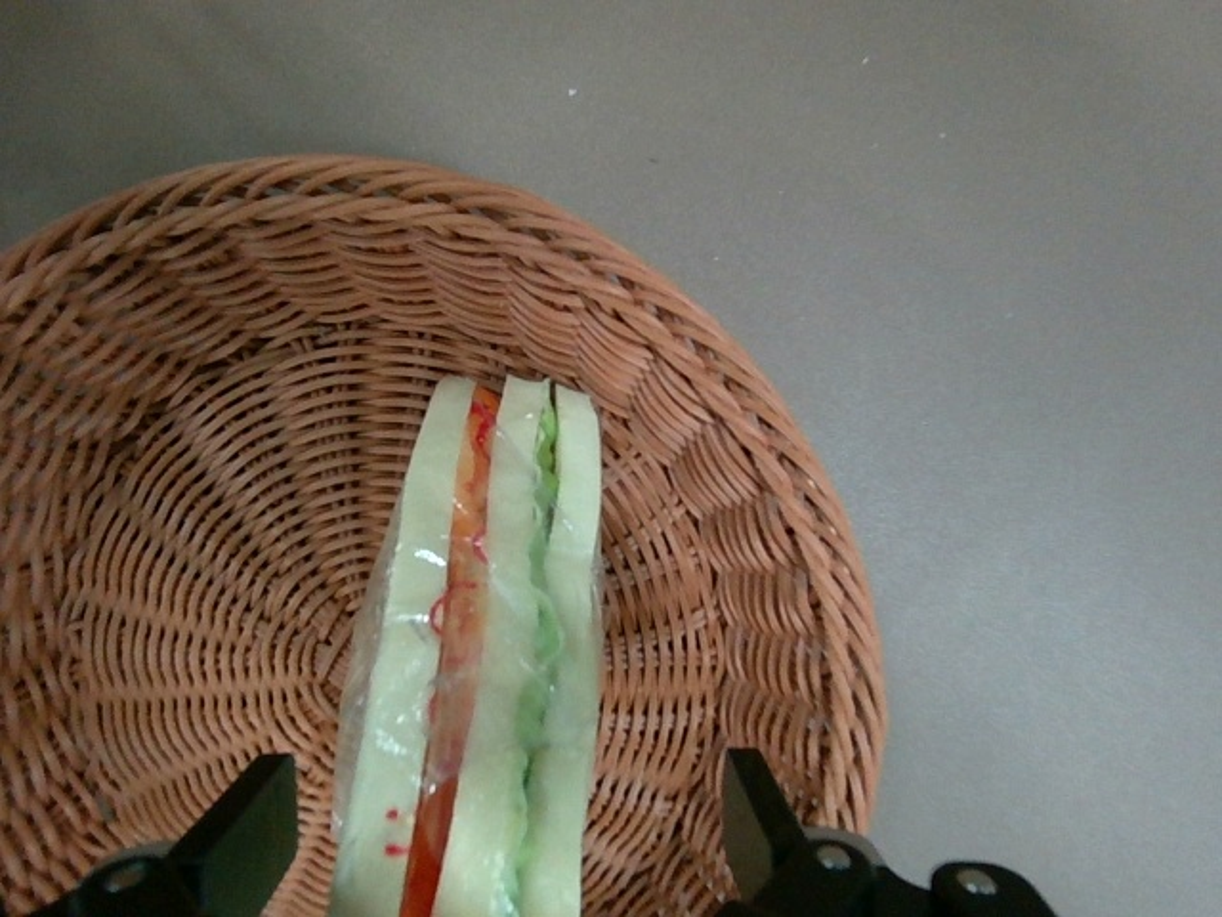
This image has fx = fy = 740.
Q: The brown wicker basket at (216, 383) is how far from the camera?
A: 22.4 cm
